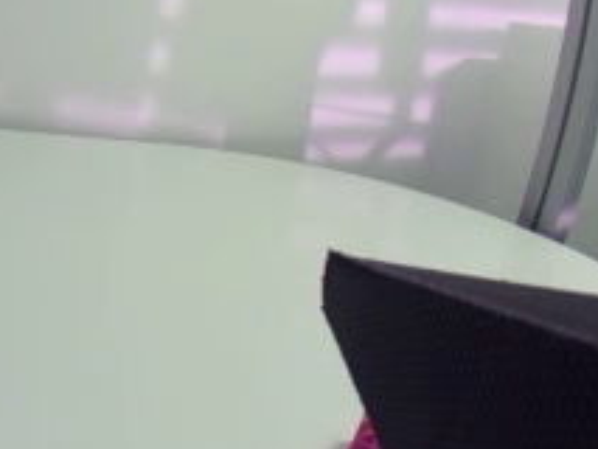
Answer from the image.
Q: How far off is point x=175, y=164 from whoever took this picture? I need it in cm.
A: Somewhere near 72.5 cm.
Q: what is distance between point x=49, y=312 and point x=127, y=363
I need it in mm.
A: Roughly 72 mm in a straight line.
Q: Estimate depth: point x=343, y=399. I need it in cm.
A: 39.1 cm, roughly.
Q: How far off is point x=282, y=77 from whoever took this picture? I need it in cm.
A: Estimated at 81.4 cm.
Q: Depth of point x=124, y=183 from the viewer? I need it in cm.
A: About 63.5 cm from the camera.
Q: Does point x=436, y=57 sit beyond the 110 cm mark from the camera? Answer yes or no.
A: no
